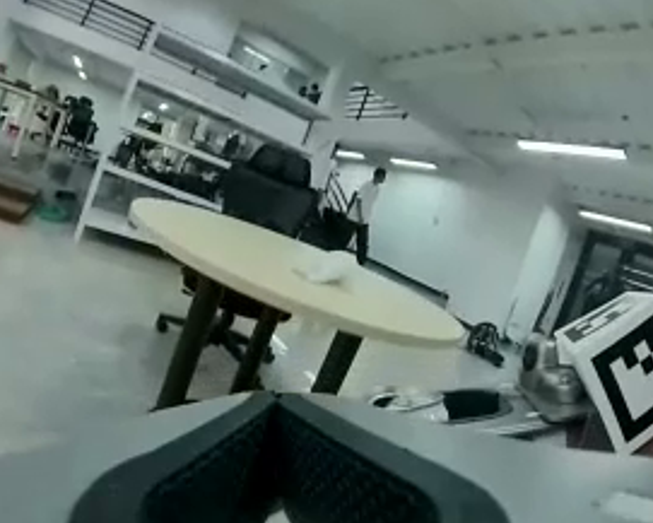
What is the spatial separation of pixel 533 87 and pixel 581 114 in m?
0.64

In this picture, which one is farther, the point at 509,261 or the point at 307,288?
the point at 509,261

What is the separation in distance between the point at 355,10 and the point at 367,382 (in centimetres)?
326.0

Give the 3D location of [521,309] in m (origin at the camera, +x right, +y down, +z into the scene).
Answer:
(2.914, 0.750, 5.281)

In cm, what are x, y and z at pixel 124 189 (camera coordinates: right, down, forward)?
(-210.2, -73.4, 337.3)

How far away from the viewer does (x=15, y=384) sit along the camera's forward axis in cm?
93.5

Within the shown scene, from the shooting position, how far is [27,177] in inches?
103.12

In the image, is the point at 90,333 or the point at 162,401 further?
the point at 90,333

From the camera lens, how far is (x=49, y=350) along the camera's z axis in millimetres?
1186

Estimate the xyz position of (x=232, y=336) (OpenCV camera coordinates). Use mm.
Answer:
(-469, 388, 1805)

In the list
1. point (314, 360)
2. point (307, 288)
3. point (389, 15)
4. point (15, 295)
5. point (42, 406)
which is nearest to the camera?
point (307, 288)

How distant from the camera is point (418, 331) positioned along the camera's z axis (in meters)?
0.74

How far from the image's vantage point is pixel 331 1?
300.6cm

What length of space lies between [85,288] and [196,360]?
1.32 meters

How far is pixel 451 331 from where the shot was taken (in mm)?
866

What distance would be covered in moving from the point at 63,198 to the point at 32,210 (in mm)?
307

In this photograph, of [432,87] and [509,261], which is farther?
[509,261]

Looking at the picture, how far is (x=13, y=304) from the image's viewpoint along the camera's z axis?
4.242ft

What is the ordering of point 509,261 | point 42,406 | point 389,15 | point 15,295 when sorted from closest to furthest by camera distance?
point 42,406, point 15,295, point 389,15, point 509,261

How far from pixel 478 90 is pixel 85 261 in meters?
4.24

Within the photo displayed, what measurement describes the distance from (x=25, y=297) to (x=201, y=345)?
1.18 metres

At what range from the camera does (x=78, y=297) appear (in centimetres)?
168.1

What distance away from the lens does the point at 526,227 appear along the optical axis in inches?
197.76
